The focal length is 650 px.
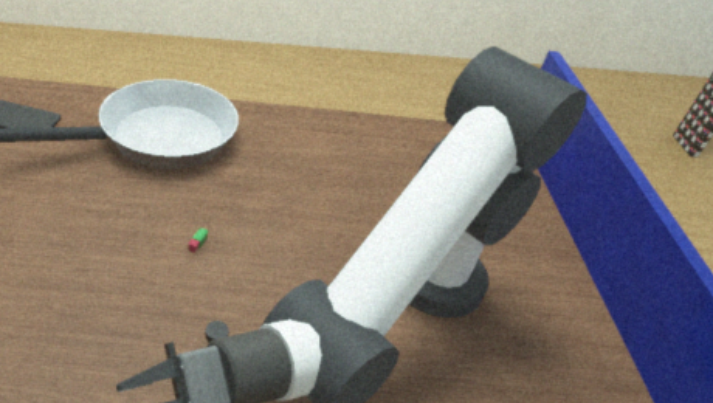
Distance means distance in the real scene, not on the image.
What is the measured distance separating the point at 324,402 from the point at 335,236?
390 millimetres

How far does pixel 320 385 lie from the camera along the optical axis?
64.1 centimetres

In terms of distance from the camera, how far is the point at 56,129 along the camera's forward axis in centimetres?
97.1

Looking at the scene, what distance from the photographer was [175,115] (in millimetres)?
1162

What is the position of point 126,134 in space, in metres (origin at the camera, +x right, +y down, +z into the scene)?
(-0.401, -0.120, 1.088)

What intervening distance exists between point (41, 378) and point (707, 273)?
2.614 ft

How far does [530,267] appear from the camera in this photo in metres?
1.040

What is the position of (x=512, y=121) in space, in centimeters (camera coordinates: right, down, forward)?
(16.4, -8.6, 74.3)

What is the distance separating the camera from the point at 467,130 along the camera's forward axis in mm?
749

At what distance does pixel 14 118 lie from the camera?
1052 mm

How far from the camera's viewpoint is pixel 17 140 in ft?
3.062

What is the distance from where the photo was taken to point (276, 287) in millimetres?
893

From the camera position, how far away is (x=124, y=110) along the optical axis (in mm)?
1124

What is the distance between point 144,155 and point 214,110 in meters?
0.206

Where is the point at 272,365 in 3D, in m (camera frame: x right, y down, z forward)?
(-0.081, 0.157, 0.611)
